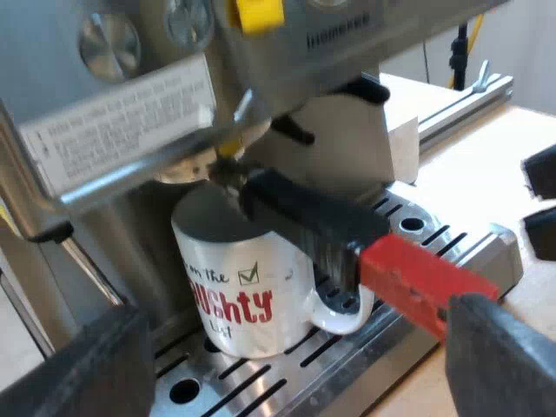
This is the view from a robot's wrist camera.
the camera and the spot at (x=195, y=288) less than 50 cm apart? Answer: yep
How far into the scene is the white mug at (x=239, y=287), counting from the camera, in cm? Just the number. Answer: 30.2
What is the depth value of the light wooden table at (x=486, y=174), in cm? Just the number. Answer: 57.8
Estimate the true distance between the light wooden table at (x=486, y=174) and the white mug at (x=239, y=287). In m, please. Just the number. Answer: 0.380
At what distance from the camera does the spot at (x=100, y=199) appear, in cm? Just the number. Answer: 18.9
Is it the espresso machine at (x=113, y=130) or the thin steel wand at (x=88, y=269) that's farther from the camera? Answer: thin steel wand
